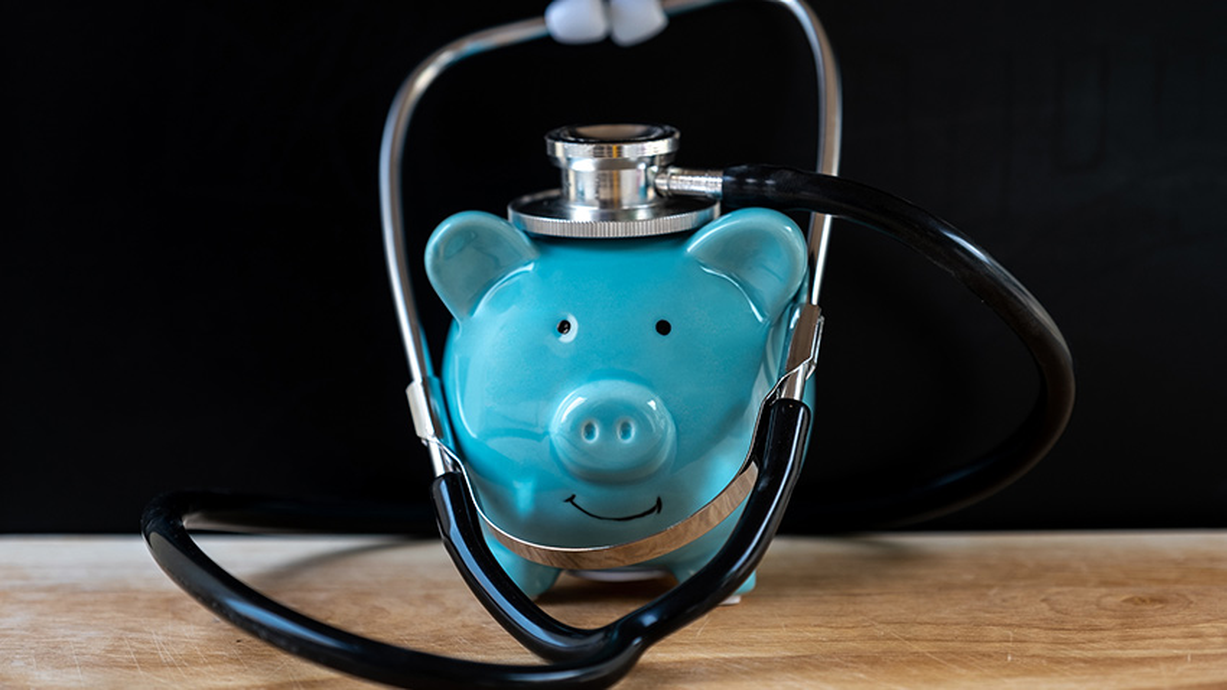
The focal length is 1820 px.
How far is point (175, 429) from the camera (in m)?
0.471
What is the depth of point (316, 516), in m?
0.454
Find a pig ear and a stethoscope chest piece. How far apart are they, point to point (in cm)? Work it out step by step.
Pig ear: pixel (754, 256), depth ≈ 39.7 cm
Stethoscope chest piece: pixel (609, 186), depth ≈ 40.4 cm
Gap in the image plane ≈ 3.5 cm
Depth gap = 40.4 − 39.7 = 0.7 cm
Distance = √(gap in the image plane² + depth gap²) = √(3.5² + 0.7²) = 3.6 cm
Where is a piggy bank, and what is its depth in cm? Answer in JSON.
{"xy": [611, 374], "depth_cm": 39.0}
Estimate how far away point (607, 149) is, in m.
0.400
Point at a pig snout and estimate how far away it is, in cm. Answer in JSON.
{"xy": [612, 432], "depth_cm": 38.4}
